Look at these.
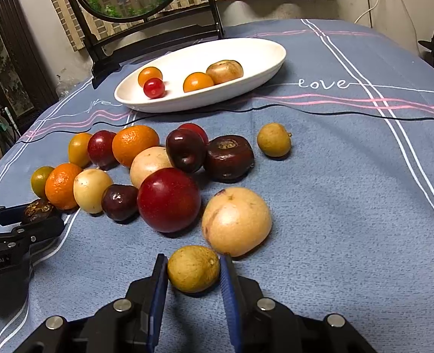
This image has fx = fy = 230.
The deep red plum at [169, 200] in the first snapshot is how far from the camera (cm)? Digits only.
13.5
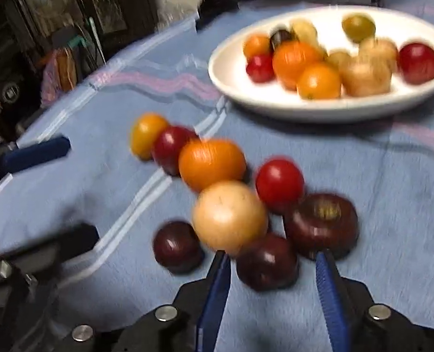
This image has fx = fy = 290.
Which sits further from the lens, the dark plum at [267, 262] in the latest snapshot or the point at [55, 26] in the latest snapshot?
point at [55, 26] in the latest snapshot
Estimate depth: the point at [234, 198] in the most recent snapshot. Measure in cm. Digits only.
16.1
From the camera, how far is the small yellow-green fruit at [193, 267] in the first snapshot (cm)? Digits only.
10.5
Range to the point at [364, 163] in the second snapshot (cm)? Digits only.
17.5
